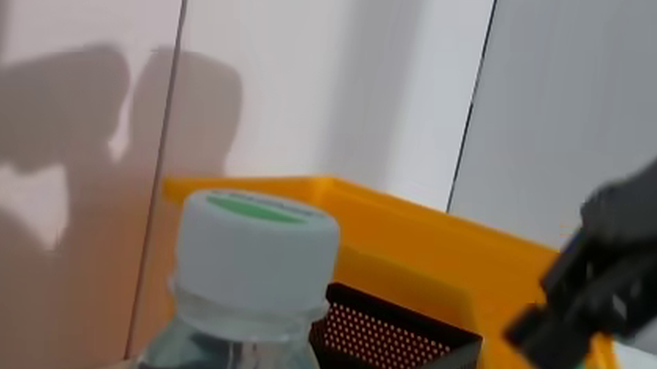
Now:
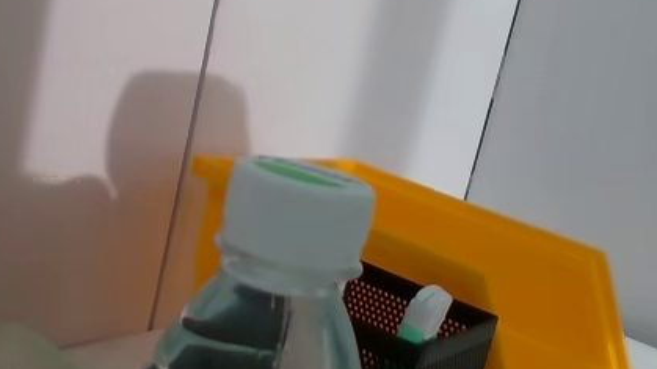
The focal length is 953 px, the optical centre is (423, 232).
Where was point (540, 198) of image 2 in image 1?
[524, 204]
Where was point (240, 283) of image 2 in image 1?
[196, 330]
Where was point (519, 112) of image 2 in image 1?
[500, 118]
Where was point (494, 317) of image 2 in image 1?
[479, 338]
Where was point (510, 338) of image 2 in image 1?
[497, 355]
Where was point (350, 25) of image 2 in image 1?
[323, 37]
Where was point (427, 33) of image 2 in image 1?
[402, 42]
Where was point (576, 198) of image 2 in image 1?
[560, 203]
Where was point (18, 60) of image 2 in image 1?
out of view
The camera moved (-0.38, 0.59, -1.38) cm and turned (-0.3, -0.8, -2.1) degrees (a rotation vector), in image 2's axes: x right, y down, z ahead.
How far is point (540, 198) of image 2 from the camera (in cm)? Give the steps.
Match in image 1: (524, 204)
Lens distortion: small
Without the rotation = (524, 204) rotated by (0.3, 0.8, 2.1) degrees = (539, 203)
Parallax in y = 203 - 198 = 5 px, too small to triangulate
Depth ≈ 88.2 cm
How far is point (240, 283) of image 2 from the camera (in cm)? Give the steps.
Match in image 1: (196, 330)
Lens distortion: small
Without the rotation = (196, 330) rotated by (0.3, 0.8, 2.1) degrees = (207, 317)
Parallax in y = 317 - 283 = 34 px
Pixels from centre = 317 - 232 = 85 px
Depth = (focal length · move down - pixels from centre · move ahead) / parallax = (953 · 0.59 - 85 · (-1.38)) / 34 = (562.27 - (-117.3)) / 34 = 679.57 / 34 = 20.0 cm
